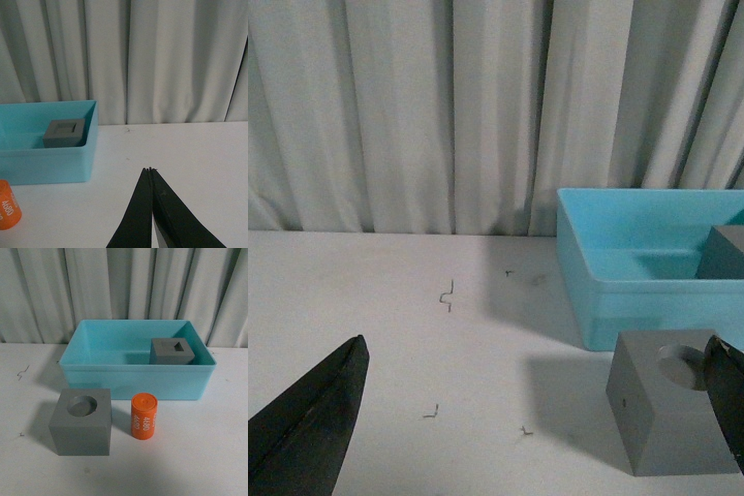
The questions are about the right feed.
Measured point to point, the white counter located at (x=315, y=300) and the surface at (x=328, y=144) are 22.4 cm apart.
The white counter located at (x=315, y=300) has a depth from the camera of 53.1 cm.
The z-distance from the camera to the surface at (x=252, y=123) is 58.2 cm.
